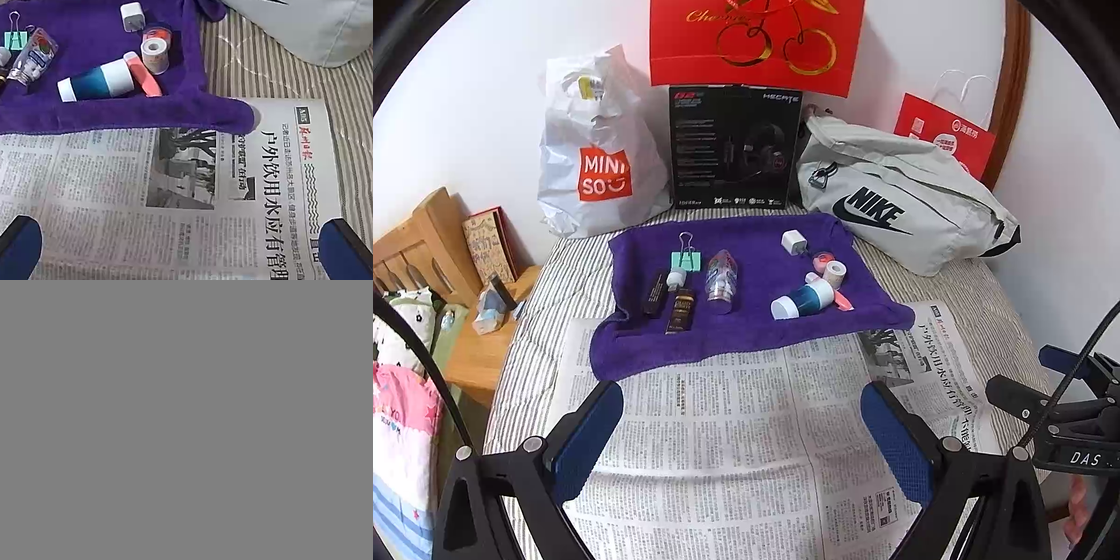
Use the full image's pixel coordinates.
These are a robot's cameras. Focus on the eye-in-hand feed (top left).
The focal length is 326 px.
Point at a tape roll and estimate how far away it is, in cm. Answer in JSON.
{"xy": [154, 54], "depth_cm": 33.9}
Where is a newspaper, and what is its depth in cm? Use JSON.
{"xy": [152, 268], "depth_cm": 23.7}
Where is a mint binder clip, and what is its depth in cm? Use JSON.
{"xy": [16, 37], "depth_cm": 39.5}
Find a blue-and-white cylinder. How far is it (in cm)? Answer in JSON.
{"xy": [97, 80], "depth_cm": 31.8}
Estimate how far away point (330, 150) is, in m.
0.29
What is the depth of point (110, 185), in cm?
29.3
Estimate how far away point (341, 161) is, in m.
0.29
